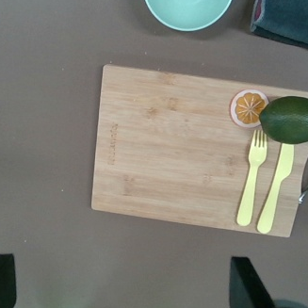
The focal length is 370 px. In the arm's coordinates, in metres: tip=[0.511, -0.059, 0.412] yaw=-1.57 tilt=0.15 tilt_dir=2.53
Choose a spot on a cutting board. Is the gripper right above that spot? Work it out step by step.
Cutting board: pixel (167, 145)
Going straight down, the gripper lands at: (162, 110)
Error right in the picture ≈ 0.007 m
Error up in the picture ≈ -0.055 m
Picture right, in the arm's axes = (cos(yaw), sin(yaw)) = (cos(-1.57), sin(-1.57)) = (0.001, -1.000)
Picture up, in the arm's axes = (-sin(yaw), cos(yaw)) = (1.000, 0.001)
Move = error right × picture right + error up × picture up = 0.007 × (0.001, -1.000) + (-0.055) × (1.000, 0.001) = (-0.055, -0.007) m
Goal = tip + move = (0.511, -0.059) + (-0.055, -0.007) = (0.456, -0.066) m
Distance to move = √((-0.055)² + (-0.007)²) = 0.055 m
Lined up (within 0.02 m)? 0.055 ≥ 0.02, so no
